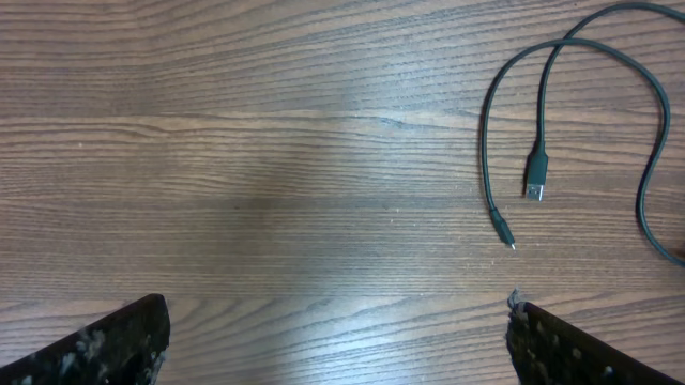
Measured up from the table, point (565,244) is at 0.000 metres.
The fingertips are 0.207 metres off the table.
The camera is 0.297 metres above the table.
